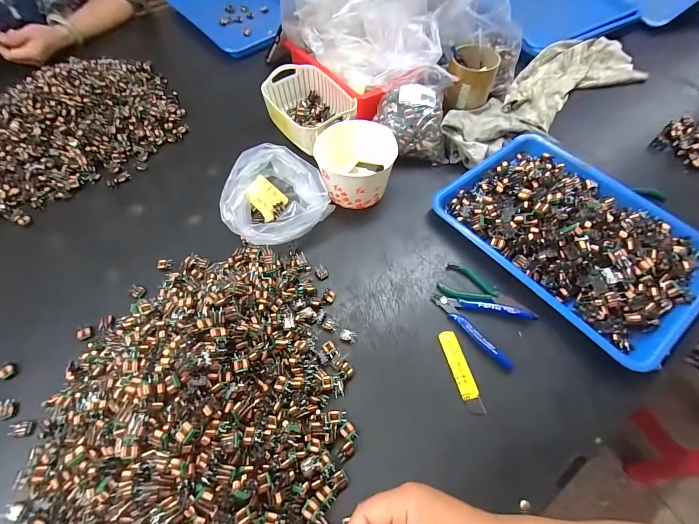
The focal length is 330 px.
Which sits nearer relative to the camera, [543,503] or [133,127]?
[543,503]

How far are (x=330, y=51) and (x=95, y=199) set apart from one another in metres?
0.462

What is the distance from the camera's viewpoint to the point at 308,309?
429 millimetres

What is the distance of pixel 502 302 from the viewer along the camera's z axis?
0.433 metres

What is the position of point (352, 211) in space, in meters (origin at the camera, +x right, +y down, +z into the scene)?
(0.004, -0.080, 0.527)

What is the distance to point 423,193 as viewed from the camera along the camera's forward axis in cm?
54.0

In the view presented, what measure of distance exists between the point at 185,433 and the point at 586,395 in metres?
0.417

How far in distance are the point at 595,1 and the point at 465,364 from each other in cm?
90.0

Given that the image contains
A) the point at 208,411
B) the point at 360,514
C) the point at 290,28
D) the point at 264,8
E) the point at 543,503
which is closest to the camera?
the point at 360,514

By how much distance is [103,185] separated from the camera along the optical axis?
55.3cm

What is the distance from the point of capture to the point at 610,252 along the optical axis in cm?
41.1

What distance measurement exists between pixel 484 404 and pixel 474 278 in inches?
6.32

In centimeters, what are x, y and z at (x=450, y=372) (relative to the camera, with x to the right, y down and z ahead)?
(12.0, 13.2, 39.7)

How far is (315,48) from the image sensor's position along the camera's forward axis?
555mm

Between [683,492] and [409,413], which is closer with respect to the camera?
[409,413]

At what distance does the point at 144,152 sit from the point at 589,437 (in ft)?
2.477

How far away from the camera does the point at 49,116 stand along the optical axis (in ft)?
1.776

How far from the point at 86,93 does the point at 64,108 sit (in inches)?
1.72

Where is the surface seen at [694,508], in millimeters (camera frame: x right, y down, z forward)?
(844, 604, 818)

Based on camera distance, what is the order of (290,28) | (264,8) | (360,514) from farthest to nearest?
(264,8)
(290,28)
(360,514)

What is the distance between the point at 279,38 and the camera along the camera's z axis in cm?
62.8

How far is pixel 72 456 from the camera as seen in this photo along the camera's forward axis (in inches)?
11.67
